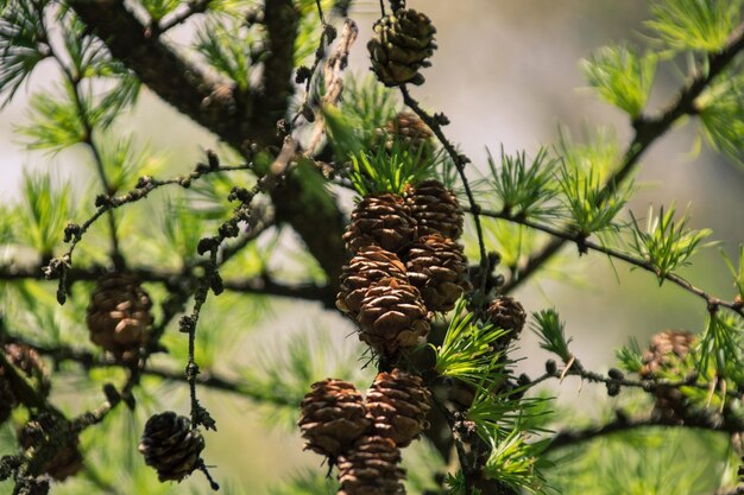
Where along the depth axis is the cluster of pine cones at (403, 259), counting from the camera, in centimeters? I'd say 62 cm.
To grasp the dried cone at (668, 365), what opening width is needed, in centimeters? That'd be about 2 cm.
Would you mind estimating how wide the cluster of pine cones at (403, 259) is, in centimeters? Around 5 cm across.
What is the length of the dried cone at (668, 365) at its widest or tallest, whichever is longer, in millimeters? 44 mm.
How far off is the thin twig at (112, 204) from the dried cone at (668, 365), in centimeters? My estimate is 28 cm.
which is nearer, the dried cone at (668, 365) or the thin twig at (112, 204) The closer one is the thin twig.
